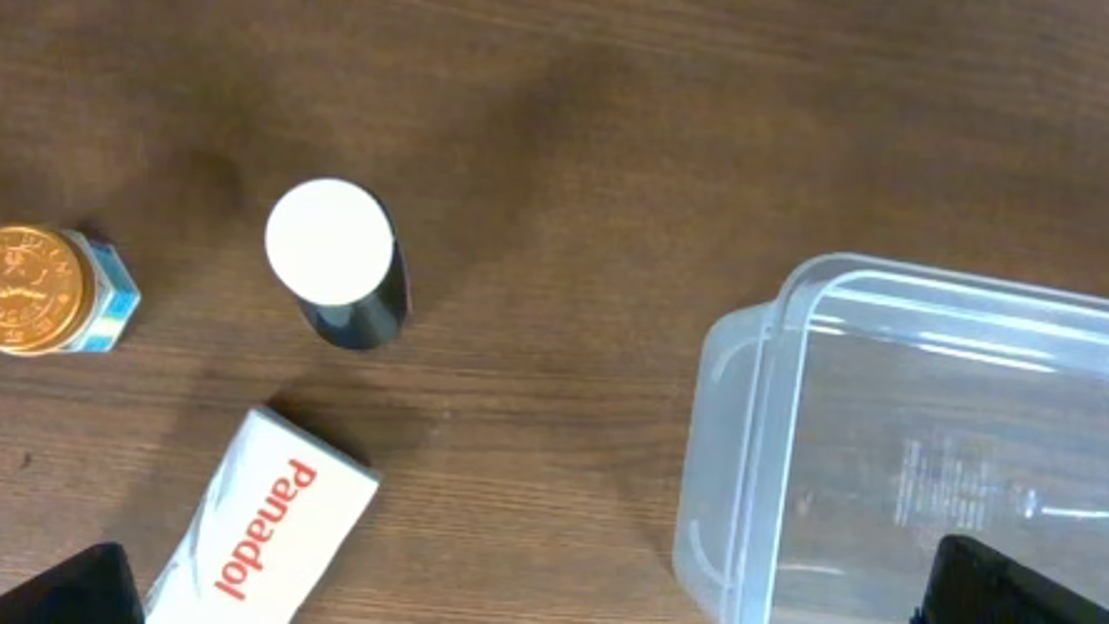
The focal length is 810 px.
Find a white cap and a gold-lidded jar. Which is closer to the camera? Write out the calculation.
White cap: pixel (333, 260), depth ≈ 19.7 cm
Gold-lidded jar: pixel (21, 290), depth ≈ 24.2 cm
Comparison: 19.7 < 24.2
Answer: white cap
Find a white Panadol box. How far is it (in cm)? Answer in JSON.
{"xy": [258, 560], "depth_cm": 26.3}
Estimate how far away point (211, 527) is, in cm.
26.2
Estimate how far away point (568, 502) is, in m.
0.310
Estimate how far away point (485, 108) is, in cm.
31.8
